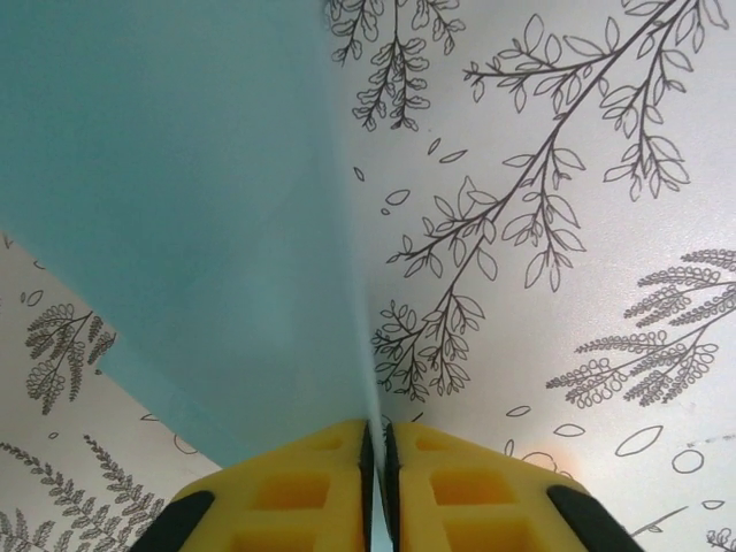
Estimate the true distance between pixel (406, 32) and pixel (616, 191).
About 53 mm, straight-line.
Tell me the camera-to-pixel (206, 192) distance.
It's 101 mm away.
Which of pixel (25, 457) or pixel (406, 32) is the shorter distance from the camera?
Pretty sure it's pixel (406, 32).
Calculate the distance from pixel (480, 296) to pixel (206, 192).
The distance is about 65 mm.
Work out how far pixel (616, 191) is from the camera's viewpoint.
Around 90 mm.
